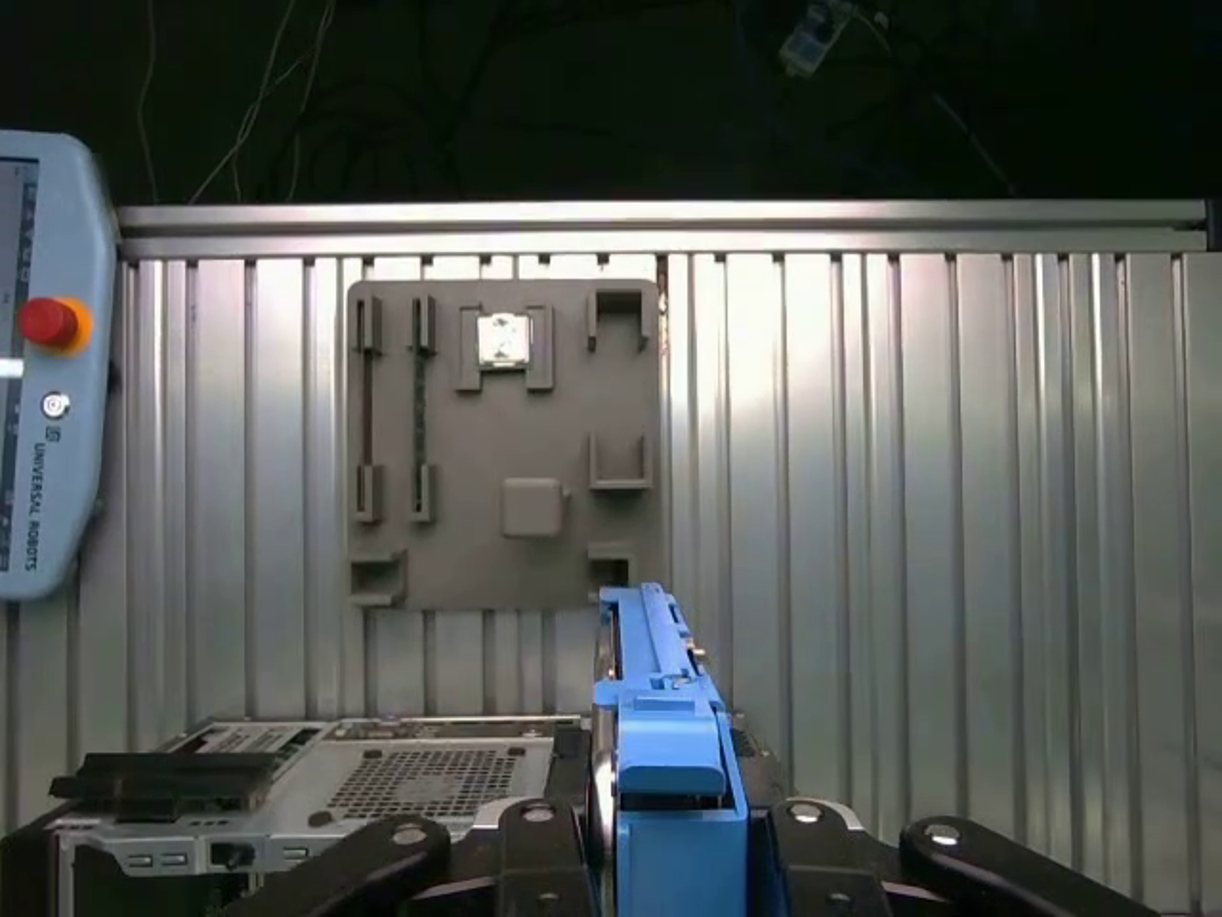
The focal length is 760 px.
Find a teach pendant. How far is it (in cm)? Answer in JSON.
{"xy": [39, 383], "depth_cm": 46.9}
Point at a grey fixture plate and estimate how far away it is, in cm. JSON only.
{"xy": [506, 449], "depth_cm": 50.1}
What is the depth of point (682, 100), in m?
1.360
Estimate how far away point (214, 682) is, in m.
0.504
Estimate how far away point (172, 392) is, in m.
0.506
